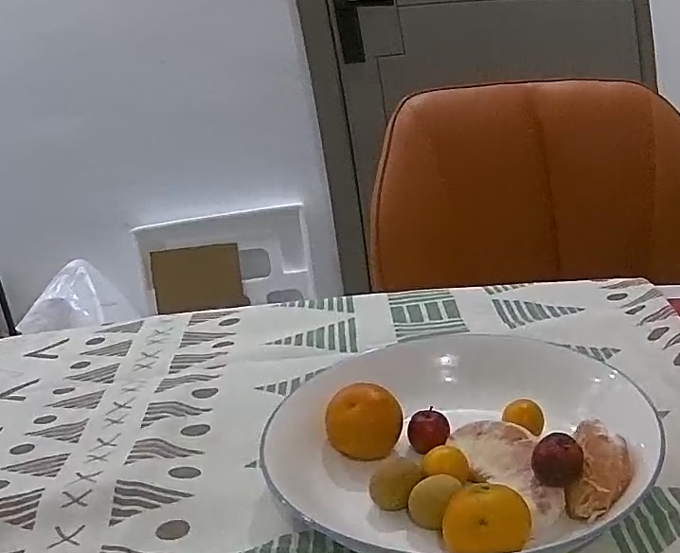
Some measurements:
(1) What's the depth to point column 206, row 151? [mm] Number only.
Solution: 1816
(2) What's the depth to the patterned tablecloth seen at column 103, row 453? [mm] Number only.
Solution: 423
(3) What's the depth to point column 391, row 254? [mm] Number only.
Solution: 774
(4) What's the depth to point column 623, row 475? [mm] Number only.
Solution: 307
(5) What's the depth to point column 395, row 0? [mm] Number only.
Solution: 1667
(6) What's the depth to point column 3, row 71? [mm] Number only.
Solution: 1751
